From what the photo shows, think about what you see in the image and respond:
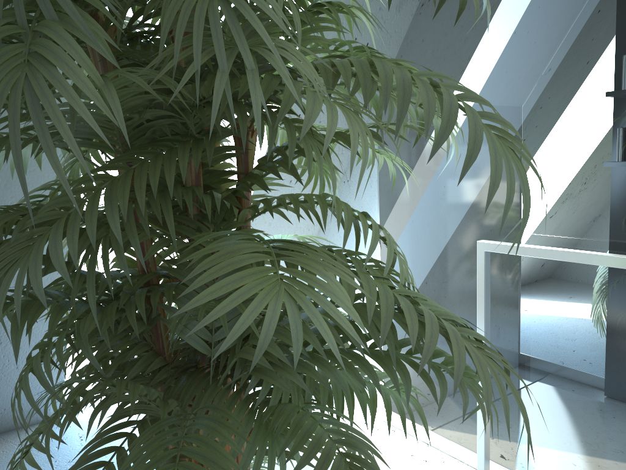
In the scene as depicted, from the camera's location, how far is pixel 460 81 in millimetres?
1841

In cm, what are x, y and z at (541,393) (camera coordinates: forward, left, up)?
(172, -73, -50)

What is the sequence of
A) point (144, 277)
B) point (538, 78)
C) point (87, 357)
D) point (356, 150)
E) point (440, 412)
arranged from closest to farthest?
point (356, 150), point (87, 357), point (144, 277), point (538, 78), point (440, 412)

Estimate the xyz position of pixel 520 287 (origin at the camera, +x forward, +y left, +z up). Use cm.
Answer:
(174, -67, -17)

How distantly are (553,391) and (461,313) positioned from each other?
0.40 metres

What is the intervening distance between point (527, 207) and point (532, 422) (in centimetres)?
147

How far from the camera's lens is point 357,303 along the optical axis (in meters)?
0.70

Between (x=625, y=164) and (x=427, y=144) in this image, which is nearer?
(x=625, y=164)

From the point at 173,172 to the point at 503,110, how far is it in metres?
1.34

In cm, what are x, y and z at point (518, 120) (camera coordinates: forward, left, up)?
(168, -64, 36)

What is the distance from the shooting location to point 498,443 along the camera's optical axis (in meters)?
1.88

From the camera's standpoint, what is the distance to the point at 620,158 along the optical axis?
57.1 inches

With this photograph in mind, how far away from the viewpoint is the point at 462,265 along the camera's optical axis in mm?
1919

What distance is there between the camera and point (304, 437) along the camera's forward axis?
0.64 meters

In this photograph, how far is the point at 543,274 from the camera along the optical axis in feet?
5.47

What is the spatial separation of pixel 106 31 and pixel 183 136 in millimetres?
196

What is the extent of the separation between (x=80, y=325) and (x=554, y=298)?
1403 millimetres

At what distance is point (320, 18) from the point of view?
871 millimetres

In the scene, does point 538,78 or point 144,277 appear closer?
point 144,277

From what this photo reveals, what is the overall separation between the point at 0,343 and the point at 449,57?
194cm

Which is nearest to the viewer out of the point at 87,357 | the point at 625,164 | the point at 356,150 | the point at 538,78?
the point at 356,150

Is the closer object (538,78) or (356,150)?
(356,150)

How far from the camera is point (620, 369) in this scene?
151 cm
